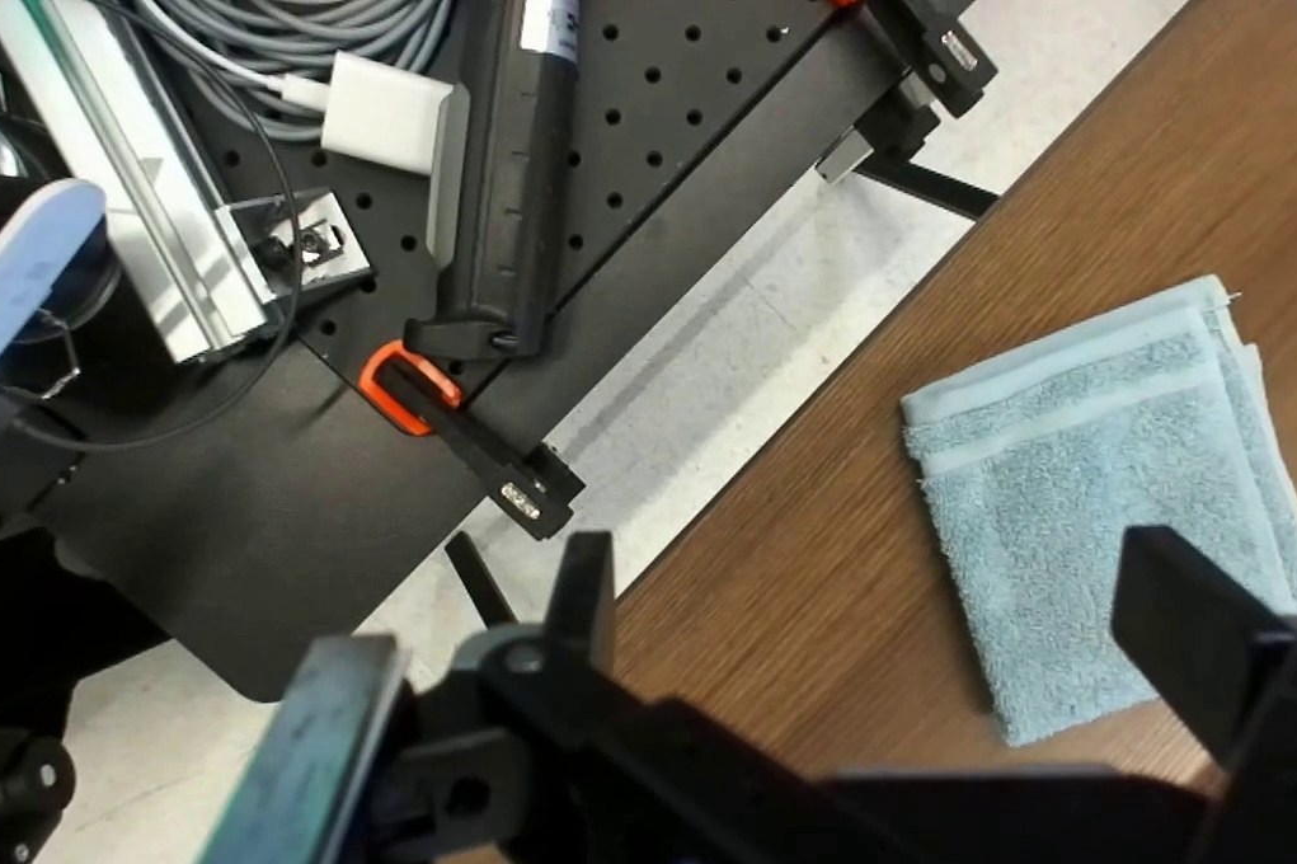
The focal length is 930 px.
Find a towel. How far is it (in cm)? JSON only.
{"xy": [1084, 534], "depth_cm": 45.8}
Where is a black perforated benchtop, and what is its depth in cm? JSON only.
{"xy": [715, 167], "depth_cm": 42.8}
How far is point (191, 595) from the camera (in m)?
0.42
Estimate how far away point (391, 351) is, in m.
0.41
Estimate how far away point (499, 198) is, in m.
0.37
